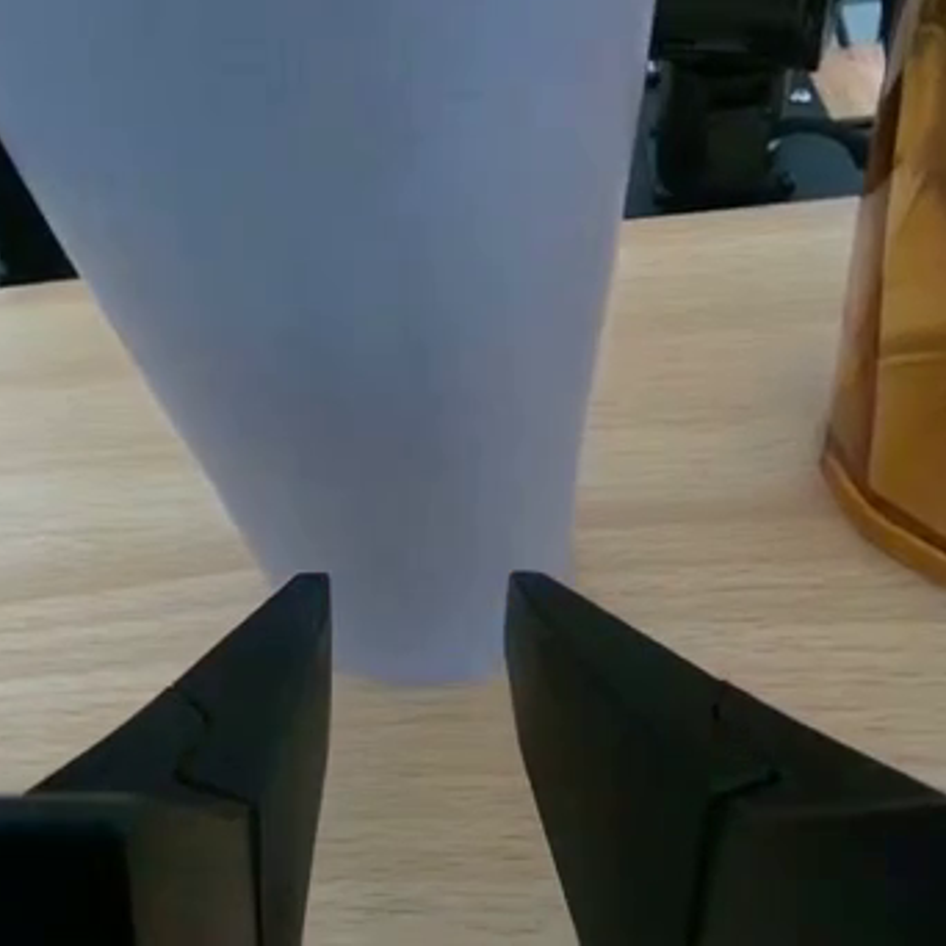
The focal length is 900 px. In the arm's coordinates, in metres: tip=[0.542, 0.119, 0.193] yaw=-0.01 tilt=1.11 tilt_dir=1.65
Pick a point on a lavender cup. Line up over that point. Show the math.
Lavender cup: pixel (330, 258)
Where the gripper would land: (469, 788)
Error right in the image ≈ -0.005 m
Error up in the image ≈ 0.015 m
Image right, in the arm's axes = (cos(yaw), sin(yaw)) = (cos(-0.01), sin(-0.01)) = (1.000, -0.010)
Image up, in the arm's axes = (-sin(yaw), cos(yaw)) = (0.010, 1.000)
Move = error right × image right + error up × image up = -0.005 × (1.000, -0.010) + 0.015 × (0.010, 1.000) = (-0.005, 0.015) m
New position = tip + move = (0.542, 0.119) + (-0.005, 0.015) = (0.537, 0.134) m
Distance to move = √((-0.005)² + 0.015²) = 0.016 m
Already lined up (within 0.02 m)? 0.016 < 0.02, so yes
